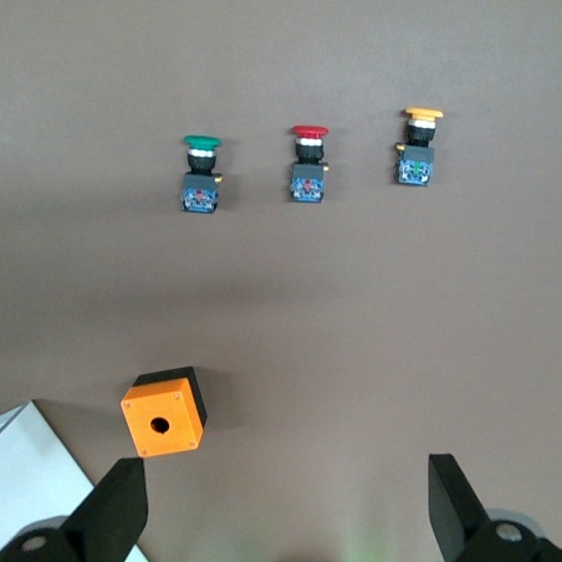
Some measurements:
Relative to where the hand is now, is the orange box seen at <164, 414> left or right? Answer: left
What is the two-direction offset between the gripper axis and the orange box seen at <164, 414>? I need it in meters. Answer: 0.162m left, 0.128m down
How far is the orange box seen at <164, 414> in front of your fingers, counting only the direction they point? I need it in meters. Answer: 0.375m
